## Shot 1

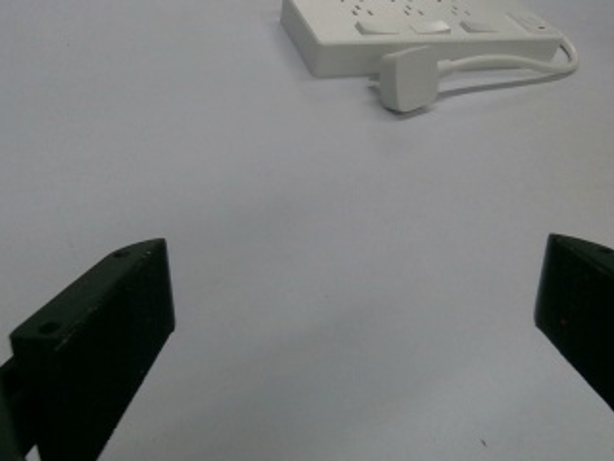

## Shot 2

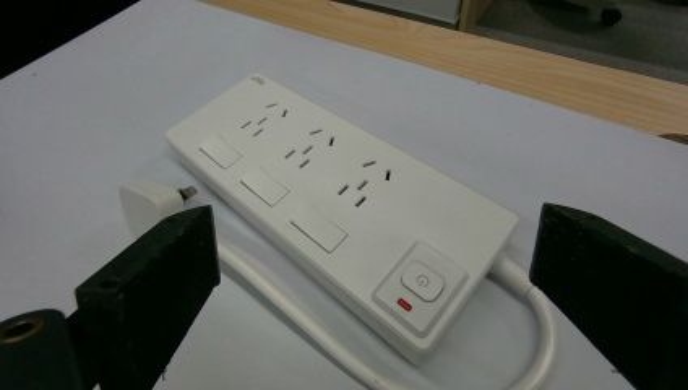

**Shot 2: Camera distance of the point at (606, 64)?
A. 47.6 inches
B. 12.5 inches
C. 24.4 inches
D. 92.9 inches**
A

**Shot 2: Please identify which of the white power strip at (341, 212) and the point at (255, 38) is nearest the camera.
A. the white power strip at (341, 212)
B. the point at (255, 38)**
A

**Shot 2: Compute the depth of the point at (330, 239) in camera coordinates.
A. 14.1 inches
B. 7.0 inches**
B

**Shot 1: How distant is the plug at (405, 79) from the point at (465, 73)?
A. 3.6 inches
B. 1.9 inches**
A

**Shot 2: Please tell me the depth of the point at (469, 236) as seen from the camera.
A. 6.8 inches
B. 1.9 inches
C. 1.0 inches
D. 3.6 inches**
A

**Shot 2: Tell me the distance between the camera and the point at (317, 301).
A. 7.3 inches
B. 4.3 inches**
A

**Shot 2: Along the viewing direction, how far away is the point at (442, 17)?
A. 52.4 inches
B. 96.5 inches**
A

